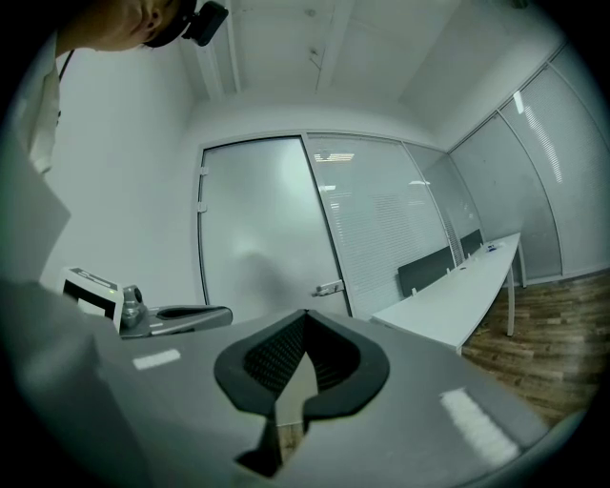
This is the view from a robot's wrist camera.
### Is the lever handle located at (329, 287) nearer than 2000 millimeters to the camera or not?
Yes.

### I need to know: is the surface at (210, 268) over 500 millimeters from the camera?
Yes.

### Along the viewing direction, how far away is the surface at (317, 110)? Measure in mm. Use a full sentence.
Along the camera's viewing axis, the surface at (317, 110) is 1266 millimeters out.

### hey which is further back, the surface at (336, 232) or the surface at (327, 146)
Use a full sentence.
Of the surface at (336, 232) and the surface at (327, 146), the one farther from the camera is the surface at (327, 146).

